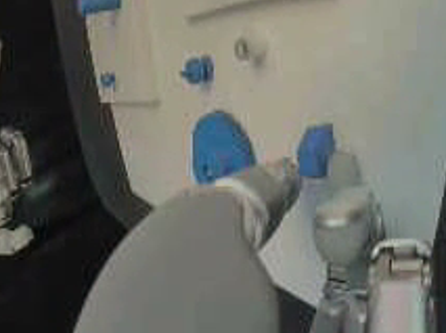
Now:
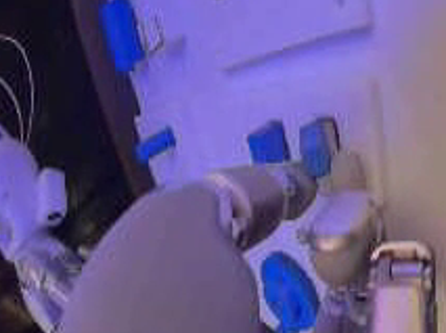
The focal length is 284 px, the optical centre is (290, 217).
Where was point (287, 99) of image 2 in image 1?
out of view
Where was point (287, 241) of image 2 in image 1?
[224, 94]
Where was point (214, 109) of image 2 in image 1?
out of view
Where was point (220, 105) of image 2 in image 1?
out of view
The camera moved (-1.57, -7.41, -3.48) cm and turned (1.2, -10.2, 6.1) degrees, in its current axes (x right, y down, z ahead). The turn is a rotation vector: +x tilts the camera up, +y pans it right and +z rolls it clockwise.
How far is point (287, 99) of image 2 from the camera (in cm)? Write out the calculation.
Same point in image 1: out of view, so can't triangulate
Depth ≈ 15.5 cm
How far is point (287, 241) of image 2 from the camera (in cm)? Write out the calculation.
Same point in image 1: (224, 94)
Lens distortion: too large to triangulate
Depth ≈ 22.2 cm
